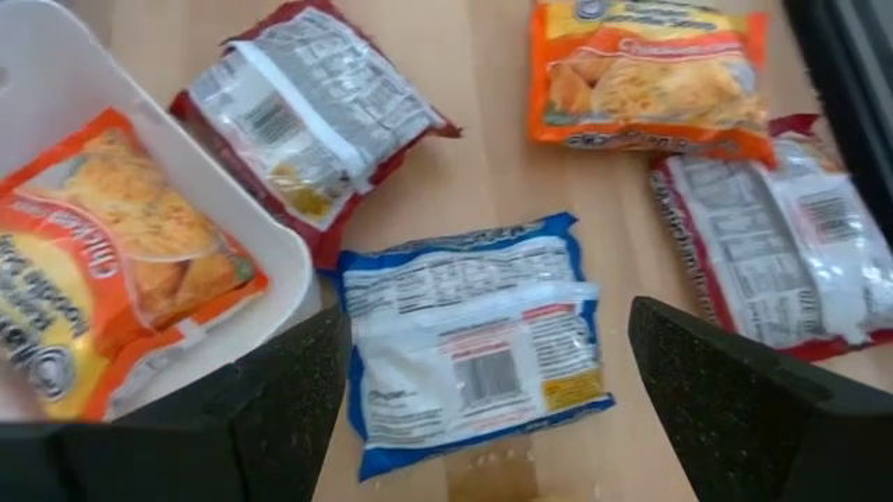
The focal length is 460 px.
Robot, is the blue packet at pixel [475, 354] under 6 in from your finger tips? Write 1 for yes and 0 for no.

1

